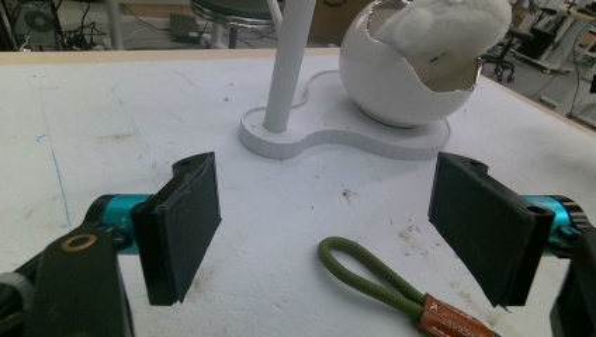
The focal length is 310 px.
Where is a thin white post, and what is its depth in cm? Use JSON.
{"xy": [276, 117], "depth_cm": 24.7}
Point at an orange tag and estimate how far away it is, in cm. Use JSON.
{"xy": [446, 322], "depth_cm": 15.7}
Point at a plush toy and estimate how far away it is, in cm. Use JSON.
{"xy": [442, 31], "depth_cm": 23.3}
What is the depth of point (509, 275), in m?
0.07
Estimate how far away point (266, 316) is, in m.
0.15
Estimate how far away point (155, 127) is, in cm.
24.2
